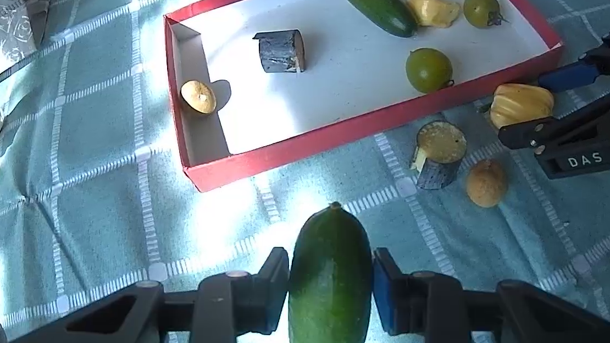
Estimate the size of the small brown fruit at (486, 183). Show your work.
True size ~ 3.1 cm
Edge pixels: (486, 159), (486, 207)
Size in pixels = 207 - 159 = 48 px
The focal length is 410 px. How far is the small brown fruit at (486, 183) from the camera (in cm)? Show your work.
Distance from the camera = focal length * true size / size in pixels = 410 * 3.1 / 48 = 26.5 cm
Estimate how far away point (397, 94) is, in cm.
31.6
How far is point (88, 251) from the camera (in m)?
0.262
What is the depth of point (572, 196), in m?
0.263
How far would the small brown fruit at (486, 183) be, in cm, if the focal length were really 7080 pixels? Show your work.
Distance from the camera = focal length * true size / size in pixels = 7080 * 3.1 / 48 = 457.2 cm
